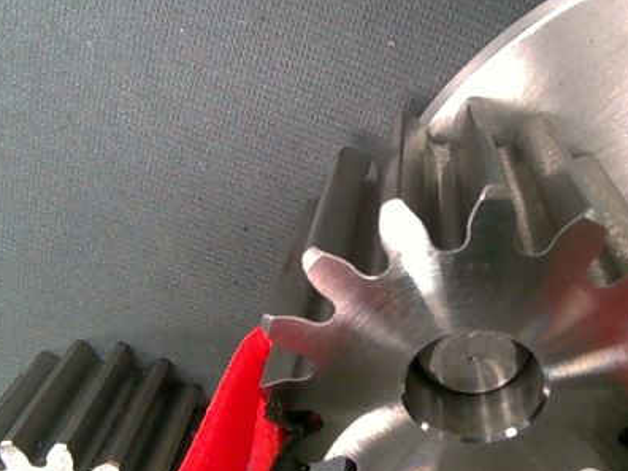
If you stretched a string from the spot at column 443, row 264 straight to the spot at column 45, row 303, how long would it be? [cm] 9.0 cm
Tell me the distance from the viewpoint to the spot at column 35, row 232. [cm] 11.8 cm
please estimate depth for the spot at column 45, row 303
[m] 0.126 m
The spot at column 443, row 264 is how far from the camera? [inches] 2.5 in
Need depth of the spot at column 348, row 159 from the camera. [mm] 91 mm
